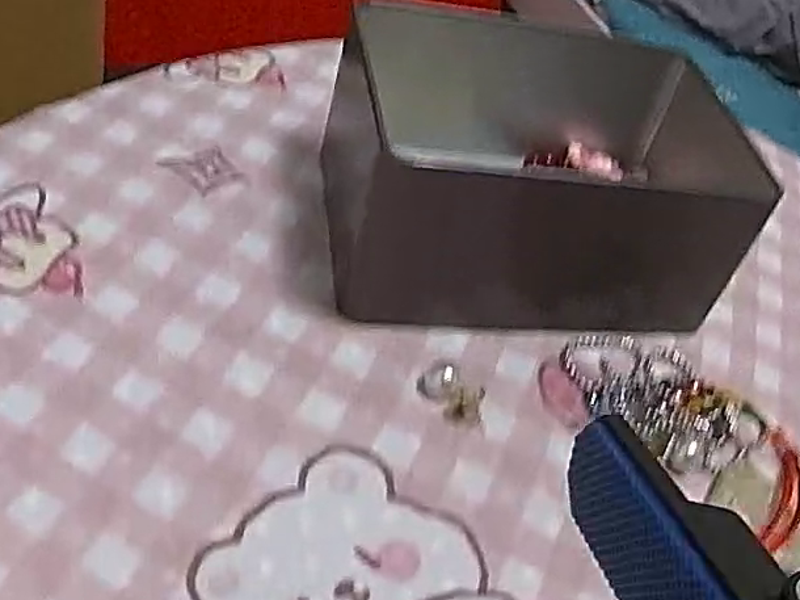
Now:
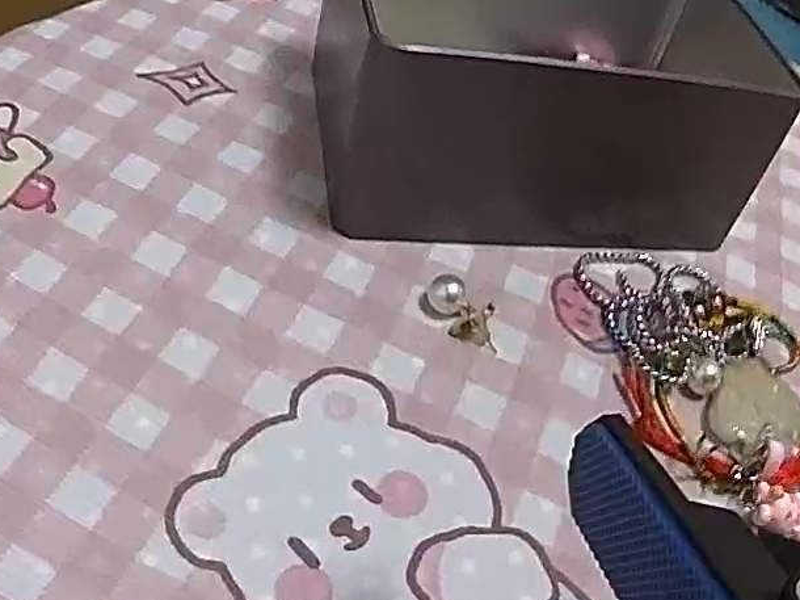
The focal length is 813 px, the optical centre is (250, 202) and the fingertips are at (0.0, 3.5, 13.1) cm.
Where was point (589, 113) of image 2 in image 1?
[578, 218]
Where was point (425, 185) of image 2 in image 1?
[425, 277]
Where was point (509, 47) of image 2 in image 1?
[505, 147]
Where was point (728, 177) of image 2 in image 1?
[707, 269]
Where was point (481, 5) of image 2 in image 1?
[480, 101]
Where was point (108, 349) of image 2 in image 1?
[133, 425]
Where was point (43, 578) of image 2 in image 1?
out of view
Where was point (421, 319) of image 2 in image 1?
[418, 402]
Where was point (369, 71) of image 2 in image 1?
[377, 177]
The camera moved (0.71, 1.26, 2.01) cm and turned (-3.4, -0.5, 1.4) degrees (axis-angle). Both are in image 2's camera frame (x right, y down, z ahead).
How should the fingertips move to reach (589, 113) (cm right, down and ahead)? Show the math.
In image 1: (578, 218)
Lens distortion: too large to triangulate
Depth by eye ~ 20.3 cm
Right of the camera ~ 9.1 cm
Down from the camera ~ -2.4 cm
From the fingertips = (right, down, depth) - fingertips = (9.1, -2.4, 20.3) - (0.0, 3.5, 13.1) = (9.1, -5.9, 7.2) cm
Would closing now pinch that exact spot? no
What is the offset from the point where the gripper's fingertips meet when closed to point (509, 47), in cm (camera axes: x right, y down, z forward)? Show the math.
In image 1: (505, 147)
Lens distortion: too large to triangulate
Depth by eye ~ 29.8 cm
Right of the camera ~ 10.0 cm
Down from the camera ~ -5.9 cm
From the fingertips = (right, down, depth) - fingertips = (10.0, -5.9, 29.8) - (0.0, 3.5, 13.1) = (10.0, -9.4, 16.7) cm
Would closing now pinch that exact spot? no
